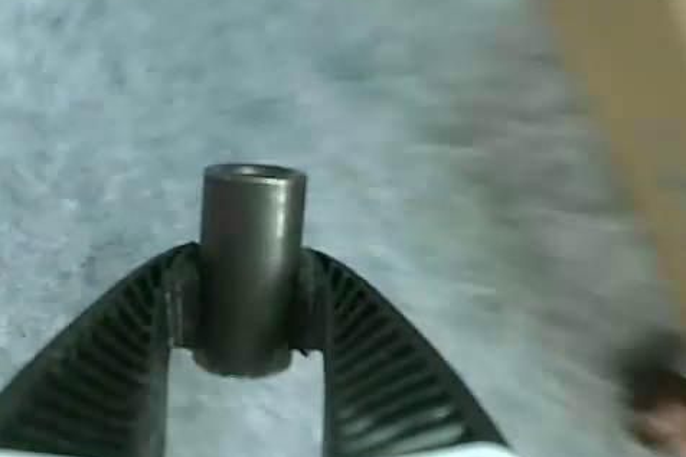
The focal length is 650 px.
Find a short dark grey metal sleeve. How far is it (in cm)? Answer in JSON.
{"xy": [251, 202], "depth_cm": 11.0}
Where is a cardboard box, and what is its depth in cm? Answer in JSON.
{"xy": [634, 10], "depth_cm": 11.2}
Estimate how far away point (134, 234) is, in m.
0.152
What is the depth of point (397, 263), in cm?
15.3
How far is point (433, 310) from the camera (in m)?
0.154
